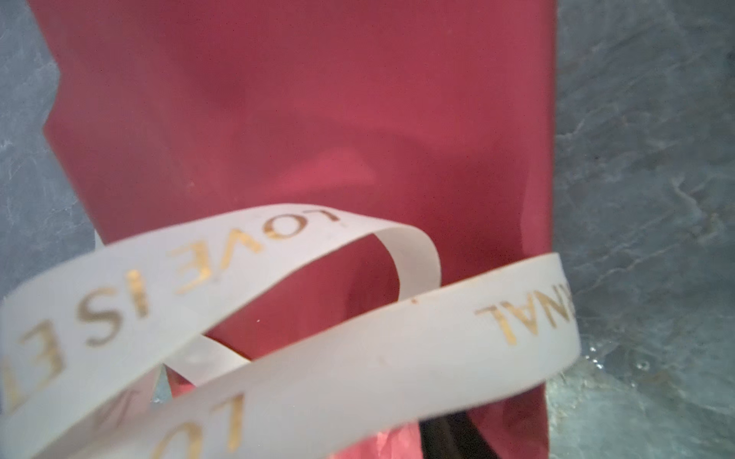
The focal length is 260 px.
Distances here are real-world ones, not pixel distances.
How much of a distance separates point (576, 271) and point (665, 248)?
1.12 inches

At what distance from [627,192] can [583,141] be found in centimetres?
2.4

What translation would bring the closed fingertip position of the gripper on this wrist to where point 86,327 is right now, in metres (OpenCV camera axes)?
(-0.048, -0.033, -0.050)

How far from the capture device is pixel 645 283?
0.316 ft

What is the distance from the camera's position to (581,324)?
104mm

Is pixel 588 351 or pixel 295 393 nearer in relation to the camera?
pixel 295 393

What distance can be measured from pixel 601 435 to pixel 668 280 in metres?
0.063

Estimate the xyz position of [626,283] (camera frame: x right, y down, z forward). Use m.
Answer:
(0.097, 0.023, 0.098)

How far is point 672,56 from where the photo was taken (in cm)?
9.0

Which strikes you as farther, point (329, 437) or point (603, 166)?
point (603, 166)

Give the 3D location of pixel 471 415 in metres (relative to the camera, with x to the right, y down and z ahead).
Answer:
(0.035, 0.064, 0.090)

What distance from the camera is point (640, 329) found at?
98 mm

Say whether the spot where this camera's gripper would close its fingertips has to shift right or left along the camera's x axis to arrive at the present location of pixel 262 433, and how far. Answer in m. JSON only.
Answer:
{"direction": "left", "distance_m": 0.019}

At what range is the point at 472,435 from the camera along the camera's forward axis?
0.060 metres

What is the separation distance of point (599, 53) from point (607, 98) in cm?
1.6

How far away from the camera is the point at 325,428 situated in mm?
49

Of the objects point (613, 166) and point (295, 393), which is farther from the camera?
point (613, 166)

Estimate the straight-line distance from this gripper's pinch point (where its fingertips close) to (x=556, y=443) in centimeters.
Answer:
9.0

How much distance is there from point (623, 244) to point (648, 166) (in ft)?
0.092

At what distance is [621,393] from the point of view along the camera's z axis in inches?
3.96

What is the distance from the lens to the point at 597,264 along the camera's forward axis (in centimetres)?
10.1

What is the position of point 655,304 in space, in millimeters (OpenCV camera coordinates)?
(106, 29, 96)

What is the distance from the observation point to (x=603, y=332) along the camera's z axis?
0.102m

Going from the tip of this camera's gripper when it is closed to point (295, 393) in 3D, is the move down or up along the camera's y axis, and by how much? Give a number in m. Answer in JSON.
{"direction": "up", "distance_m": 0.018}
